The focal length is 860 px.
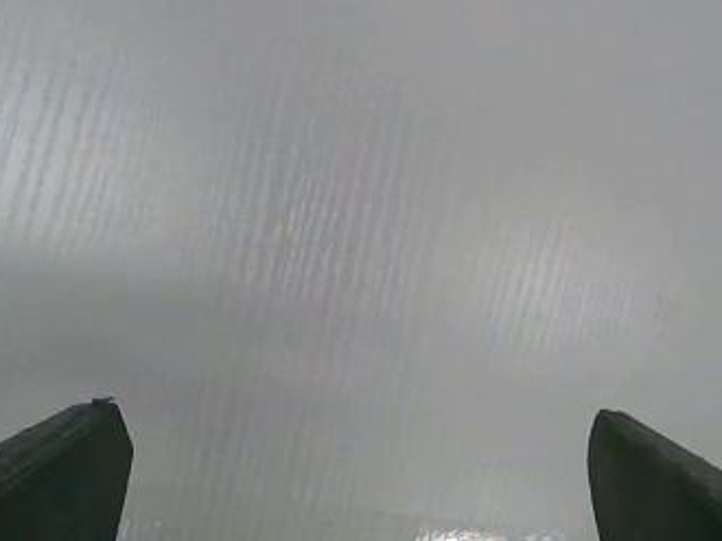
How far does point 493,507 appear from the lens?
31.2cm

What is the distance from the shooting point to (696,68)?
0.33 metres

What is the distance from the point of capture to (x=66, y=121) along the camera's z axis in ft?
0.80

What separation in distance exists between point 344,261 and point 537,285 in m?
0.07

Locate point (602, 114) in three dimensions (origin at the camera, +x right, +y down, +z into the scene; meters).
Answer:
(0.087, -0.057, 0.316)

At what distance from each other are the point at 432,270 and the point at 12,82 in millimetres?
140

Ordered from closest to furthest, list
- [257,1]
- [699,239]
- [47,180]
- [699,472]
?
[699,472] < [47,180] < [257,1] < [699,239]

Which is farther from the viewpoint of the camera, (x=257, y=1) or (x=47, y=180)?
(x=257, y=1)

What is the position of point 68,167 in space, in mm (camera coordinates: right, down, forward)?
(-82, -29, 243)

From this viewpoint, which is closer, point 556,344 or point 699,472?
point 699,472

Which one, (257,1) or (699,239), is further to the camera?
(699,239)

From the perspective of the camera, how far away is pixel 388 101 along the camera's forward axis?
28.1 cm

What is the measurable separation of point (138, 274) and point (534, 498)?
0.17 m

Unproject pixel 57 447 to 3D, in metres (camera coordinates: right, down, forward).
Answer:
(-0.042, 0.025, 0.118)

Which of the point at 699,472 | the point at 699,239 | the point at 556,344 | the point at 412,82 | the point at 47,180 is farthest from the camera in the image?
the point at 699,239

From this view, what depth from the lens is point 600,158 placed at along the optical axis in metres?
0.32

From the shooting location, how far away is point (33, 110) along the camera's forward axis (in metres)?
0.24

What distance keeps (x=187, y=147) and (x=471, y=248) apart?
0.10 m

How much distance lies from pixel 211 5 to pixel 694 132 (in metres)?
0.19

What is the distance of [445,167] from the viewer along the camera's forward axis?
291 millimetres

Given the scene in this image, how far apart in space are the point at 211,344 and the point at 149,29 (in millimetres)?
93

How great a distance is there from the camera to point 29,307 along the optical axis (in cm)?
24.2

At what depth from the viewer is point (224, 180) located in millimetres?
261
